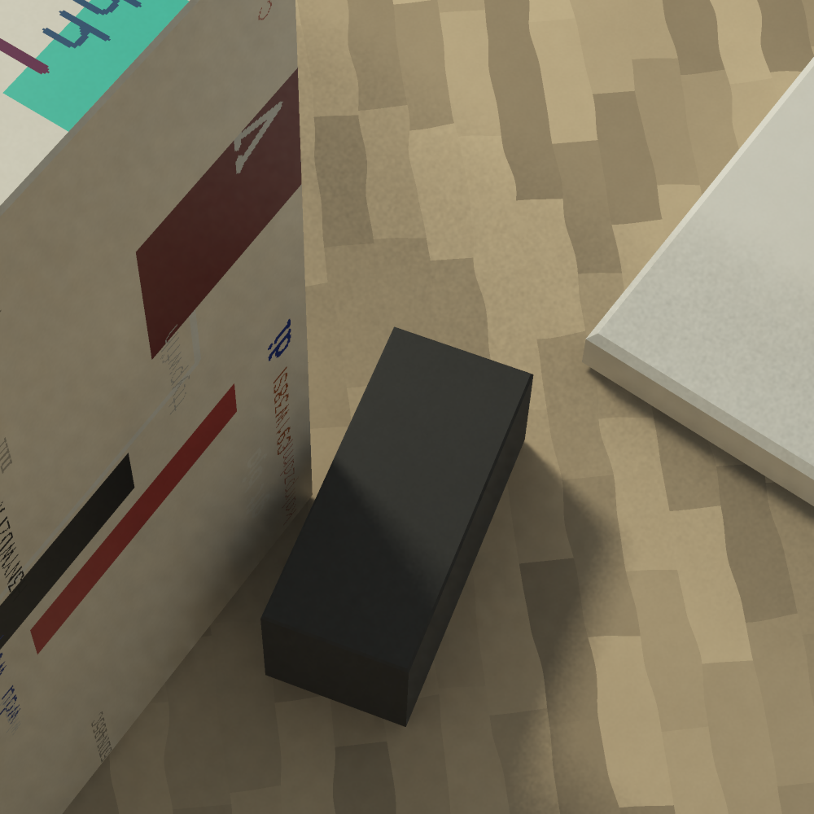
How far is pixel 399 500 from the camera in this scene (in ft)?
1.696

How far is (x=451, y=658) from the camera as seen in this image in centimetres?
53.4

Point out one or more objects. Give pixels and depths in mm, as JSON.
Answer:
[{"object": "block", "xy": [396, 527], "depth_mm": 514}]

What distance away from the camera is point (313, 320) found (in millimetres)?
577

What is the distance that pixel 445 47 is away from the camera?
2.032 feet

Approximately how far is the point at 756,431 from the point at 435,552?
88mm

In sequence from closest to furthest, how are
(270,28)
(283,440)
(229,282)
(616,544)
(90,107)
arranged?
(90,107) → (270,28) → (229,282) → (283,440) → (616,544)

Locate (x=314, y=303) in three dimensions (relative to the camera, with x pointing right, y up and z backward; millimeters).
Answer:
(-23, 26, -580)

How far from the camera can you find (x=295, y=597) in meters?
0.505

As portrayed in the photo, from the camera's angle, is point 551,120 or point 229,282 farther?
point 551,120

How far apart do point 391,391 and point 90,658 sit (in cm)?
9.8

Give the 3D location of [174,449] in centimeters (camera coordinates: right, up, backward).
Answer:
(-4.5, -0.8, -45.5)

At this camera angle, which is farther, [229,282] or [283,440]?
[283,440]

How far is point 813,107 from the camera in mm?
594

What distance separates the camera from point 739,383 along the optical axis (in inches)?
21.80

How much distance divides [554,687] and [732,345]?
3.71 inches

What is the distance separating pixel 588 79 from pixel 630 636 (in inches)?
6.27

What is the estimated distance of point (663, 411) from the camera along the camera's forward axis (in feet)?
1.849
